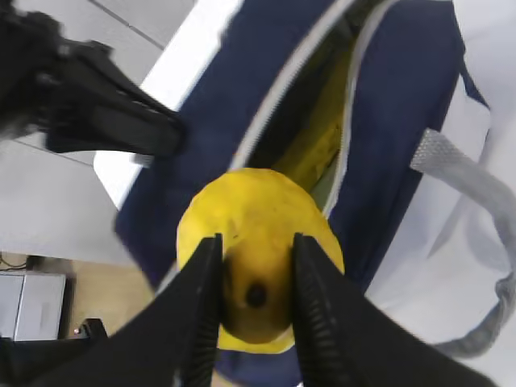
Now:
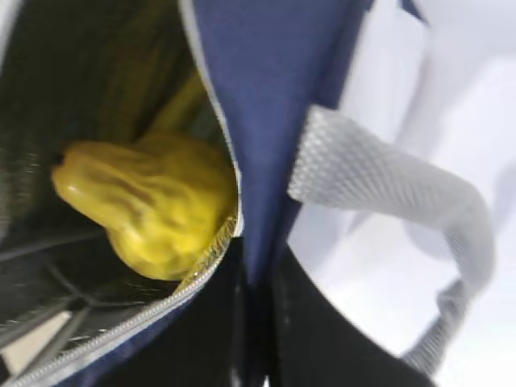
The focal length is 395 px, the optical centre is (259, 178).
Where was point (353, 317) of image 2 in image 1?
[444, 323]
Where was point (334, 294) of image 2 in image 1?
[428, 304]
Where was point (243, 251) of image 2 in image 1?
on the gripper
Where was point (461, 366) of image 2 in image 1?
out of view
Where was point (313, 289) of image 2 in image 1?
on the gripper
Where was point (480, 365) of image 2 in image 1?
out of view
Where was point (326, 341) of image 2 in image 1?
on the gripper
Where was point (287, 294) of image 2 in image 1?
on the gripper
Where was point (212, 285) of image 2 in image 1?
on the gripper
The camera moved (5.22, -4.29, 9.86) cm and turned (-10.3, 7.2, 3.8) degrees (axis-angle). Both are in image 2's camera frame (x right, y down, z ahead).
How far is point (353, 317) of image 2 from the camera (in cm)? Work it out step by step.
Same point in image 1: (444, 323)
Lens distortion: small
With the camera's turn undone = (444, 323) rotated by (10.3, -7.2, -3.8) degrees = (386, 232)
Shift in y = 232 - 317 = -85 px
Pixels from centre = 232 - 178 = 54 px
Depth = (focal length * move down - pixels from centre * move ahead) / shift = (395 * (-4.29) - 54 * 9.86) / (-85) = (-1694.55 - 532.44) / (-85) = -2226.99 / (-85) = 26.2 cm
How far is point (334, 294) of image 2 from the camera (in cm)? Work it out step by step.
Same point in image 1: (428, 304)
Lens distortion: small
With the camera's turn undone = (428, 304) rotated by (10.3, -7.2, -3.8) degrees = (372, 217)
Shift in y = 217 - 294 = -77 px
Pixels from centre = 217 - 178 = 39 px
Depth = (focal length * move down - pixels from centre * move ahead) / shift = (395 * (-4.29) - 39 * 9.86) / (-77) = (-1694.55 - 384.54) / (-77) = -2079.09 / (-77) = 27.0 cm
